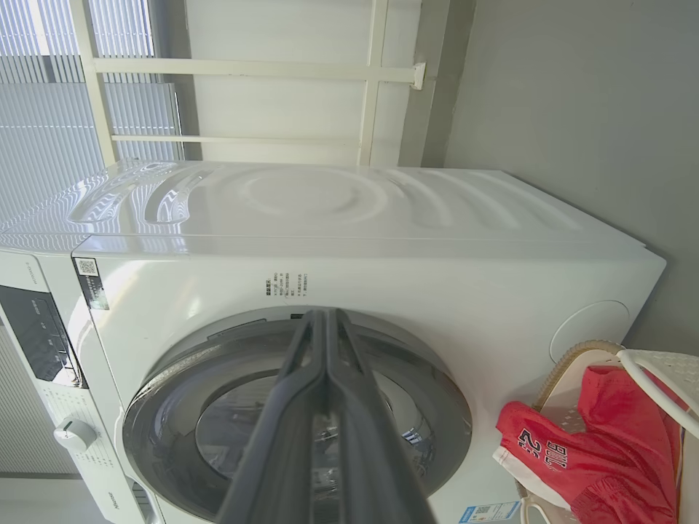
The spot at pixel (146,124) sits 97 cm from the camera.
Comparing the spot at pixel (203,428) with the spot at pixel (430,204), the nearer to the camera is the spot at pixel (203,428).
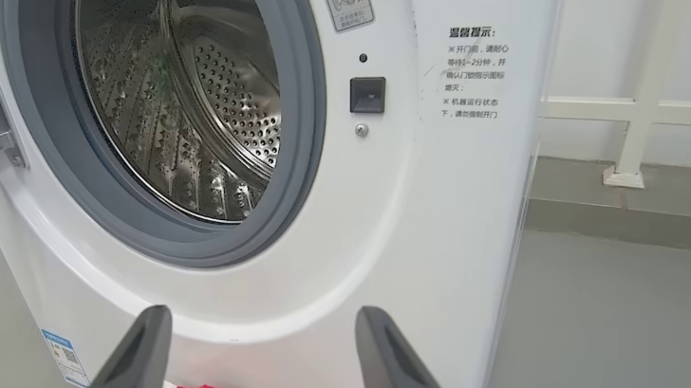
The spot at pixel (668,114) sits 92 cm from the camera.
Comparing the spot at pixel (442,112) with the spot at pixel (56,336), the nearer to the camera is the spot at pixel (442,112).
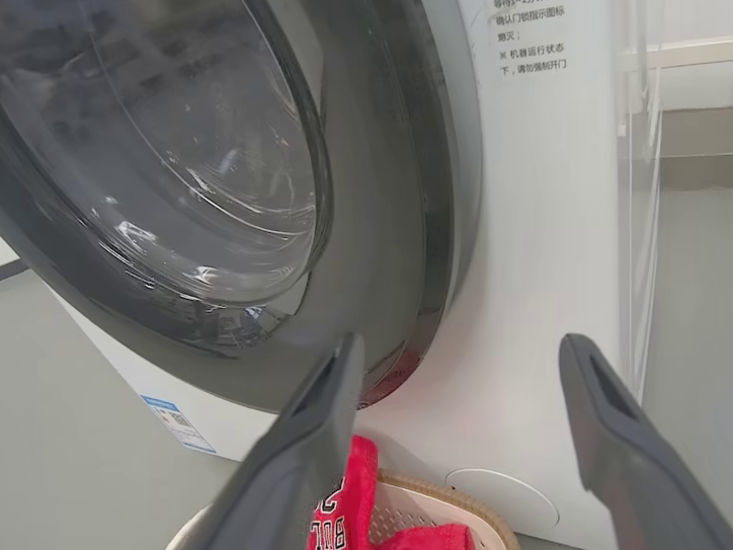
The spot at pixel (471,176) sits 22 cm from the camera.
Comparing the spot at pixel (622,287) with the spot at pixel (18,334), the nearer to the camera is the spot at pixel (622,287).
